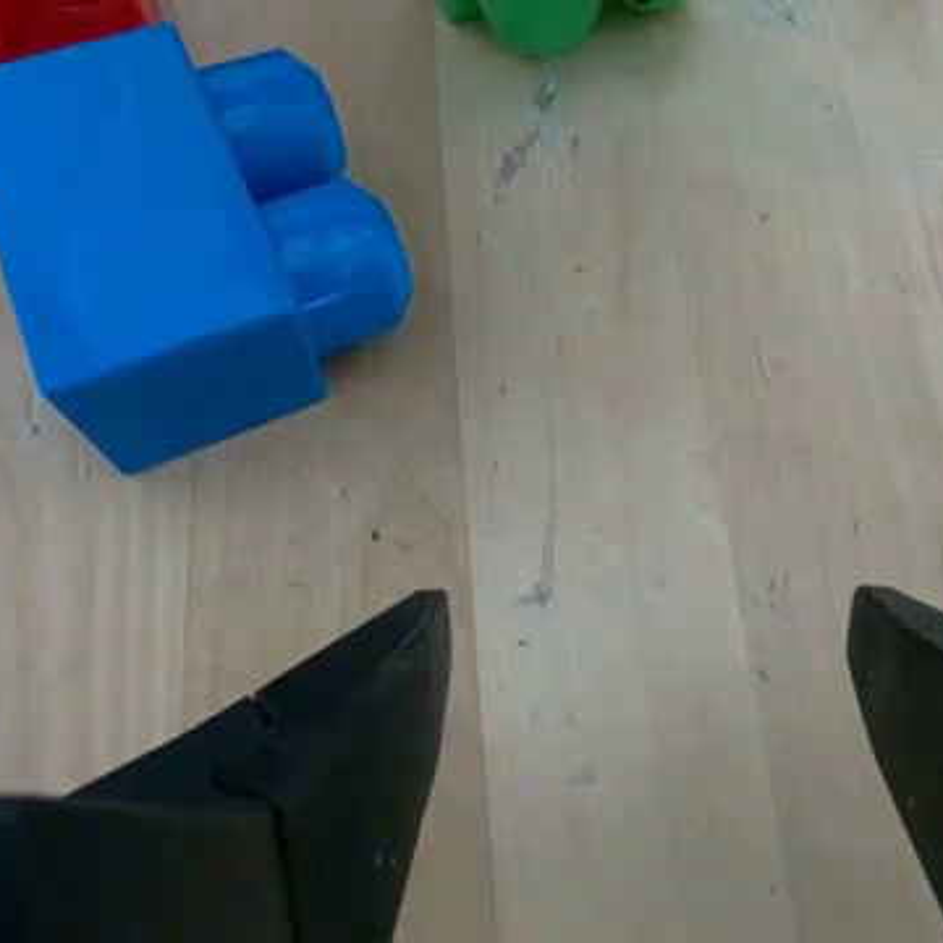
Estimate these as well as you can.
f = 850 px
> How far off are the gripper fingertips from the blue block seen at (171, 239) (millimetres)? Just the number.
93
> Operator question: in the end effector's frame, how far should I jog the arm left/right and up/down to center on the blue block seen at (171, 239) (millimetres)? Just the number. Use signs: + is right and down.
-72, -44
